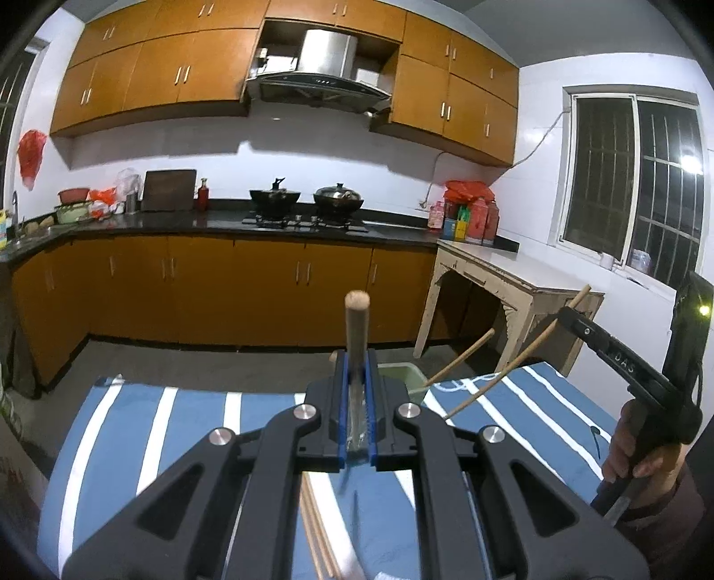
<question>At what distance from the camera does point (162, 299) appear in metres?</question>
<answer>1.30 m</answer>
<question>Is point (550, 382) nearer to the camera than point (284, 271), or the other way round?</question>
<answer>Point (550, 382)</answer>
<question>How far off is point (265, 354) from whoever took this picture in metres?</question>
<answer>1.63 m</answer>
